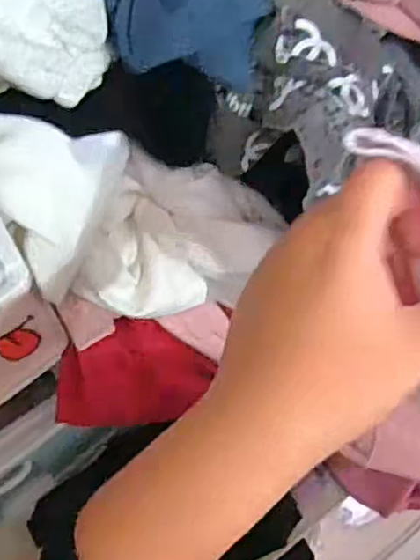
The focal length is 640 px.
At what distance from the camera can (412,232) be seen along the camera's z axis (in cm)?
27.7

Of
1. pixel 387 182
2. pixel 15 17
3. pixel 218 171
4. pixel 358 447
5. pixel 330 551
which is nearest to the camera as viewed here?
pixel 387 182

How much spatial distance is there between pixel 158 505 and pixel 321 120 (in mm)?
287

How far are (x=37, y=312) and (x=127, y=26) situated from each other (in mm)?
236

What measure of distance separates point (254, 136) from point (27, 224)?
0.19 m

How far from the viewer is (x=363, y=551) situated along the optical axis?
1.13m

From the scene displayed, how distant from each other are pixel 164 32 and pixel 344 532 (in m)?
0.97

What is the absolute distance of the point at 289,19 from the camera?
1.443 ft

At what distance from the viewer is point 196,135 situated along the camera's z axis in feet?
1.69

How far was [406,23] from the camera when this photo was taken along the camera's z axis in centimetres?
48.4

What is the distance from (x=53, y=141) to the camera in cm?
47.1

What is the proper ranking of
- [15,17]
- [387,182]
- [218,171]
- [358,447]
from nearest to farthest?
1. [387,182]
2. [15,17]
3. [218,171]
4. [358,447]

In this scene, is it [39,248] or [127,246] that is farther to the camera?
[127,246]

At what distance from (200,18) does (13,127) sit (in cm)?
15.3

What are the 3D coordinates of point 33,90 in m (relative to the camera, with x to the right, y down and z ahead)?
(-0.121, -0.130, 0.443)

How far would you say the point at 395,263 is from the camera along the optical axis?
0.29 metres

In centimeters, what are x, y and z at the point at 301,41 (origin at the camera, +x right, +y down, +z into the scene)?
(6.3, -16.4, 44.0)

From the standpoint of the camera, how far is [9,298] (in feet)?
1.55

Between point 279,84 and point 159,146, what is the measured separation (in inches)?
4.23

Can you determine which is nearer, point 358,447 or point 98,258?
point 98,258

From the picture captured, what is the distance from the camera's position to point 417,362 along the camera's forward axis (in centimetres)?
24.9

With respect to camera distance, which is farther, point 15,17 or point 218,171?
point 218,171

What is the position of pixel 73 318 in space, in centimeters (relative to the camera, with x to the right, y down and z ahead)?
(-11.3, 3.2, 53.5)
